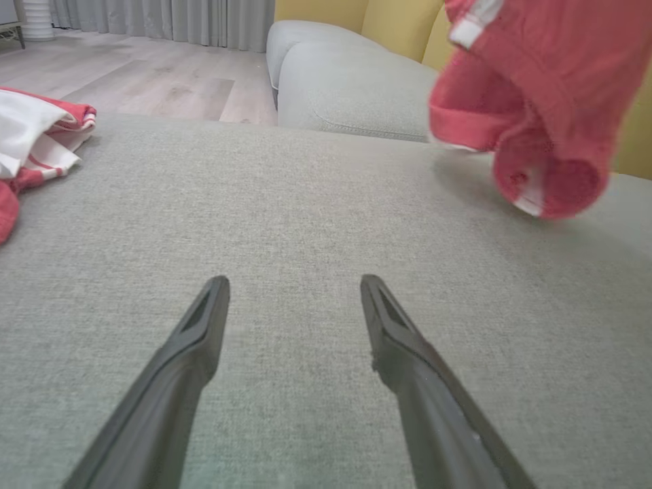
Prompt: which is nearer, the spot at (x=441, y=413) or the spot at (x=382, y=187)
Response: spot at (x=441, y=413)

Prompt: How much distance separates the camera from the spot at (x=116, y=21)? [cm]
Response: 290.8

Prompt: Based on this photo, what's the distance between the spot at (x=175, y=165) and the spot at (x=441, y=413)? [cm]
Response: 25.9

